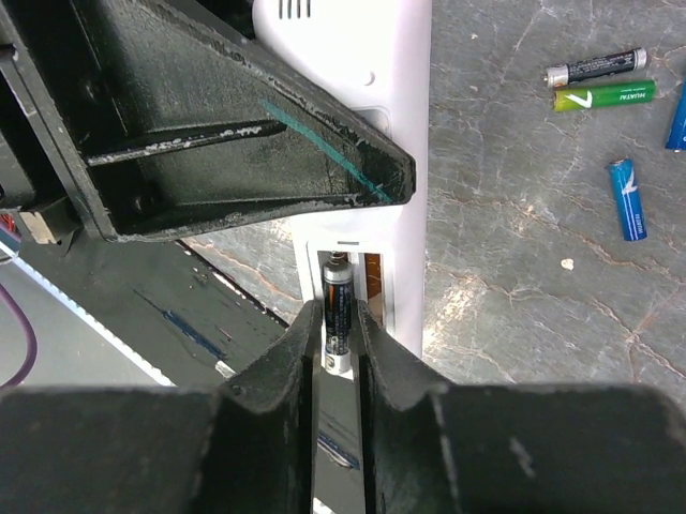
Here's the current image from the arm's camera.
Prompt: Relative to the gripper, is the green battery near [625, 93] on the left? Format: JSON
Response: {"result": false}

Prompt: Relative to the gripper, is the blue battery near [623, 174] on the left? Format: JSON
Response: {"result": false}

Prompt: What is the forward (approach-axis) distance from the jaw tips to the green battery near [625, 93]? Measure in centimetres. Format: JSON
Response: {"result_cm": 10.5}

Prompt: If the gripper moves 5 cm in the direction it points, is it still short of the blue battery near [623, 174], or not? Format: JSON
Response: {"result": true}

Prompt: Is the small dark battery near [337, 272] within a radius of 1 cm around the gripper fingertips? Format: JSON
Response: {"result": false}

